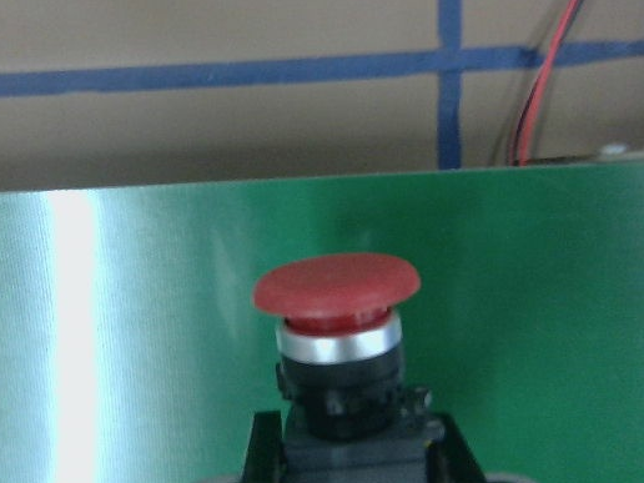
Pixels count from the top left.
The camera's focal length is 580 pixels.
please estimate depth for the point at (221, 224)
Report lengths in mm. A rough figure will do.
182
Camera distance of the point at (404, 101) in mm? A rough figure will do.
248
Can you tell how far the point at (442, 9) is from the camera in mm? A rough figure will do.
243
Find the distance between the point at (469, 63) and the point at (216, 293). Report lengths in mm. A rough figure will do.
146
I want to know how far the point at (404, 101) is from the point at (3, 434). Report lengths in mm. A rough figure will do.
197
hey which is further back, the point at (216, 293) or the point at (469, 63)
point at (469, 63)
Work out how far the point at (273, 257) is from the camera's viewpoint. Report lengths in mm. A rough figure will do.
184
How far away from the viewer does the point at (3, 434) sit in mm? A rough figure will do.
193
